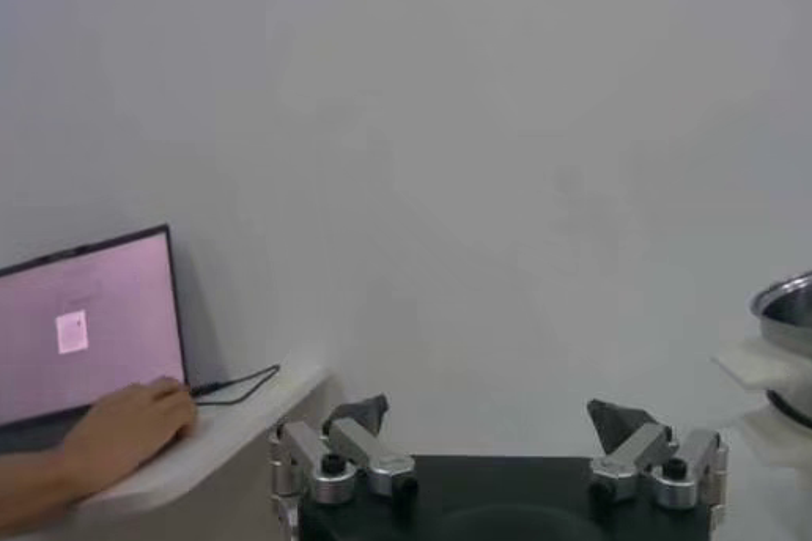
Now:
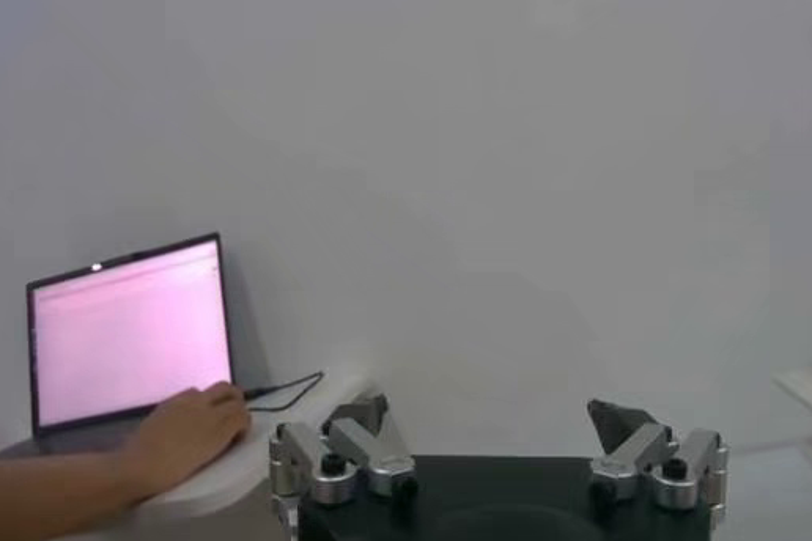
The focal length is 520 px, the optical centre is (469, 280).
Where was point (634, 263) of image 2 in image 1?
[586, 250]
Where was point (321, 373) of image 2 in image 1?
[278, 366]
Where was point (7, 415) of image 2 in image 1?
out of view
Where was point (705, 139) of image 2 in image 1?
[652, 127]
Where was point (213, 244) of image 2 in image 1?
[162, 237]
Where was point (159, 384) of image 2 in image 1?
[107, 382]
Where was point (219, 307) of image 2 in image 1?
[169, 301]
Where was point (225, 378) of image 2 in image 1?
[173, 373]
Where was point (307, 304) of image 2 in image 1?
[261, 296]
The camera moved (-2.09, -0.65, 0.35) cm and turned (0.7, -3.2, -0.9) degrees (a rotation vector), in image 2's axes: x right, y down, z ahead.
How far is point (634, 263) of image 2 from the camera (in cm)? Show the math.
Same point in image 1: (586, 250)
Lens distortion: small
Corrected for the turn = (586, 250) rotated by (-0.7, 3.2, 0.9) degrees = (617, 258)
Disparity in x = 617 − 634 = -17 px
Pixels from centre = 617 − 469 = 148 px
Depth = (focal length × move right − pixels from centre × move ahead) / disparity = (520 × (-2.09) − 148 × 0.35) / (-17) = (-1086.8 − 51.8) / (-17) = -1138.6 / (-17) = 67.0 cm
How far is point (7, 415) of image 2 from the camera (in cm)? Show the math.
Same point in image 1: out of view, so can't triangulate
Depth by eye ≈ 87.9 cm
